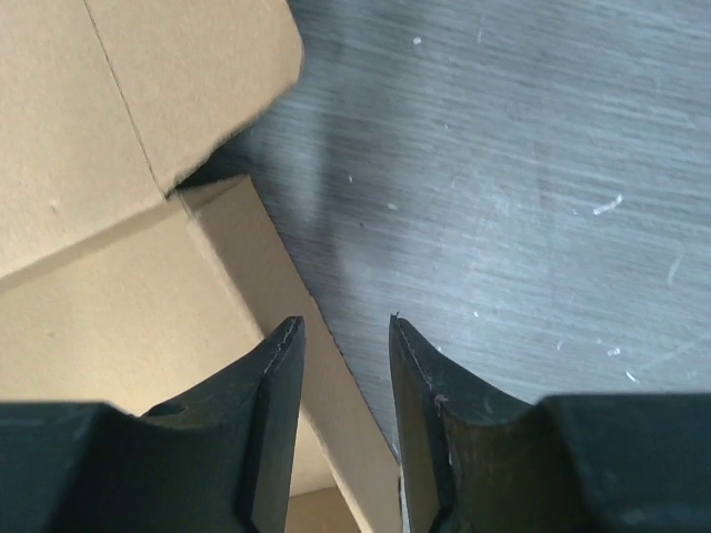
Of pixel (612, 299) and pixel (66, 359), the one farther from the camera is pixel (66, 359).
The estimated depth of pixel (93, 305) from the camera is 22 cm.
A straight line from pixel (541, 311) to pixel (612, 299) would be 3 cm long.
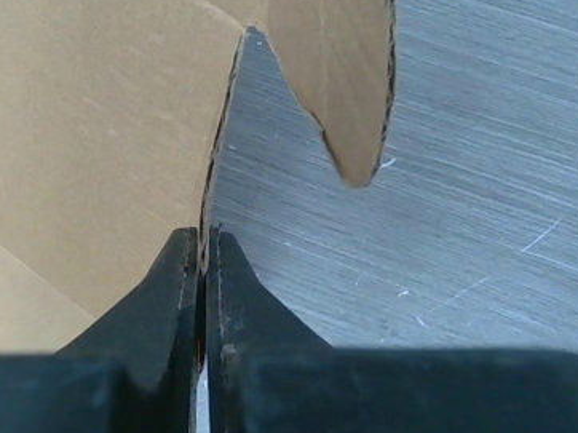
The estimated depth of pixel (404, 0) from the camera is 37 cm.
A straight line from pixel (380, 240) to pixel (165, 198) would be 19 cm long.
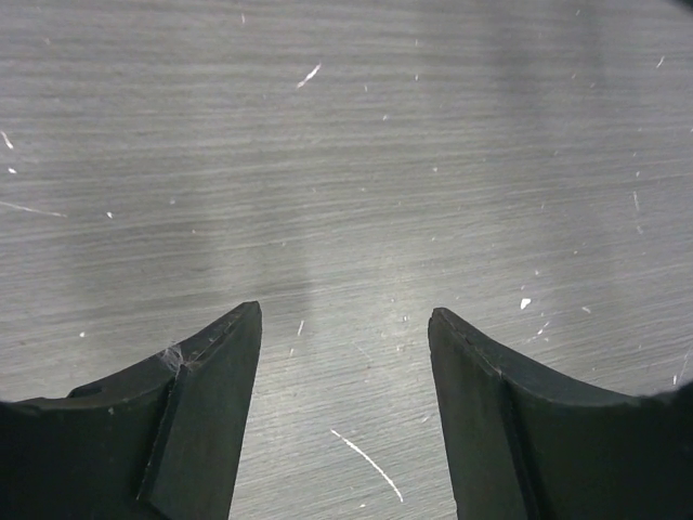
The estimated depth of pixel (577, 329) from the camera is 36 cm.
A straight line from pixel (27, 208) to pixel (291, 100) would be 17 cm long.
